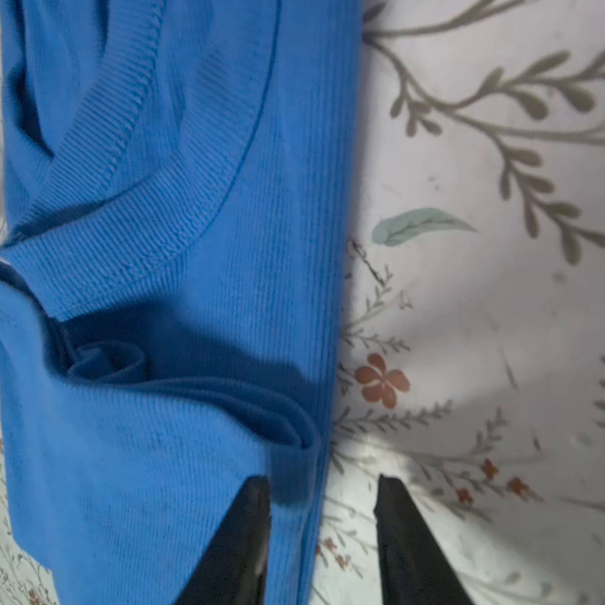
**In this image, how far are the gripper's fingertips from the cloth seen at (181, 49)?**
about 119 mm

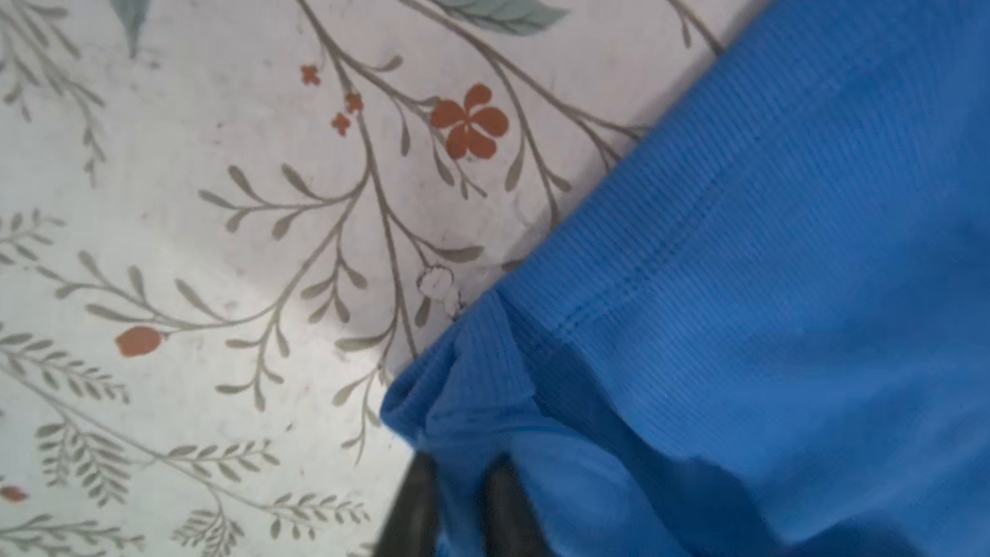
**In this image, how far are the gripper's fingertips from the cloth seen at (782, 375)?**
about 84 mm

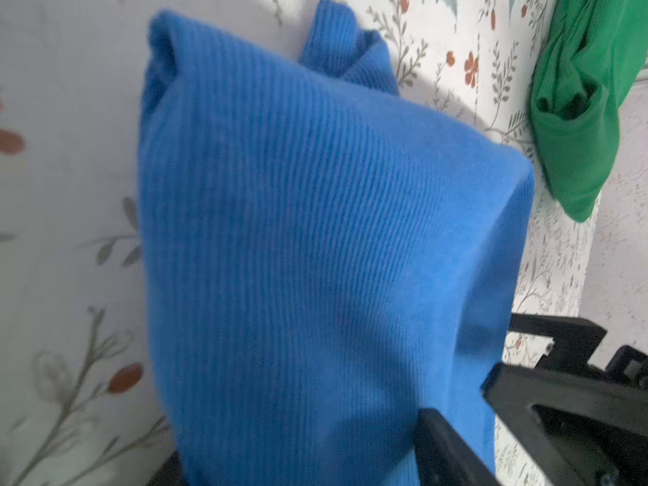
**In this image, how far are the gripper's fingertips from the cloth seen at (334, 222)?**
about 58 mm

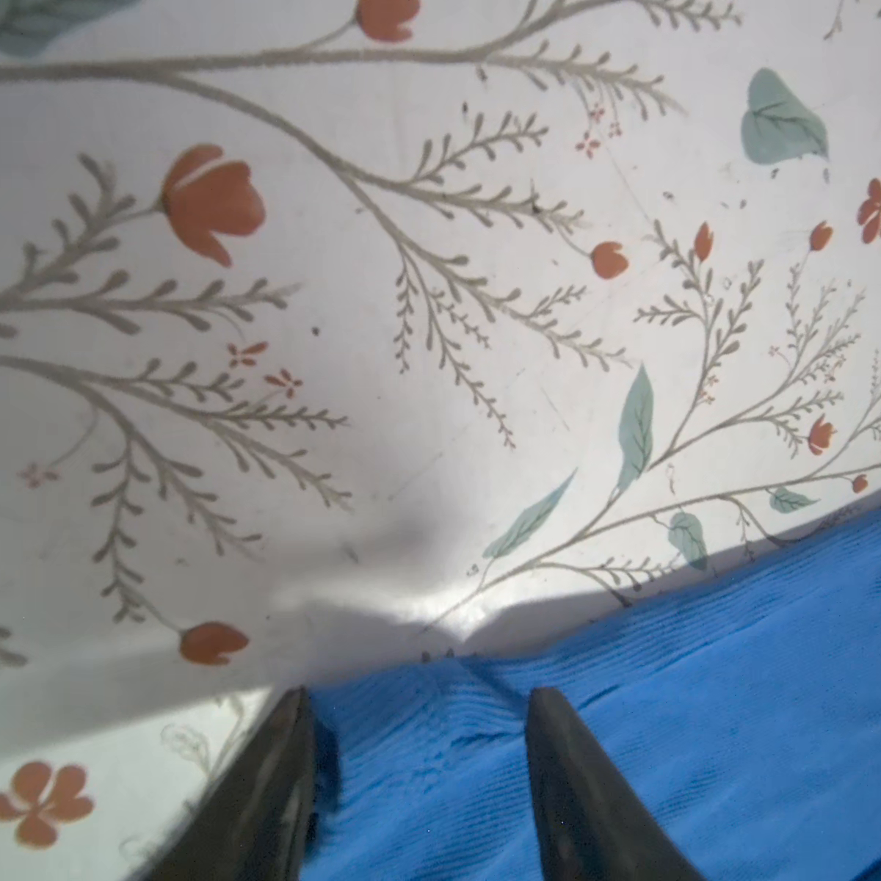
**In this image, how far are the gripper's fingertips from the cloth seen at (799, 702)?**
about 159 mm

